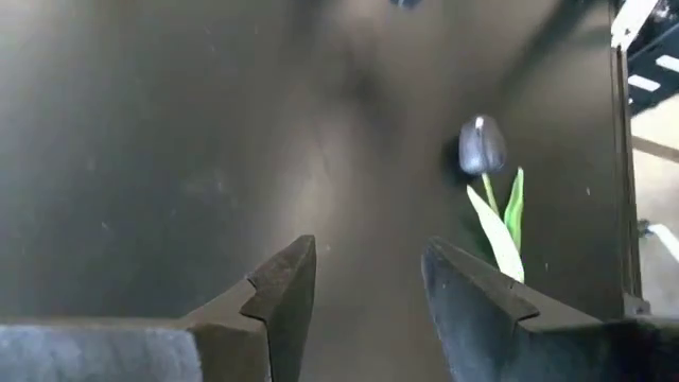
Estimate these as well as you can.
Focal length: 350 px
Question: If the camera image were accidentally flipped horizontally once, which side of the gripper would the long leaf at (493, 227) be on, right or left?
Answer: Left.

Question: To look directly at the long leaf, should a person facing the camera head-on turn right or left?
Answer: Left.

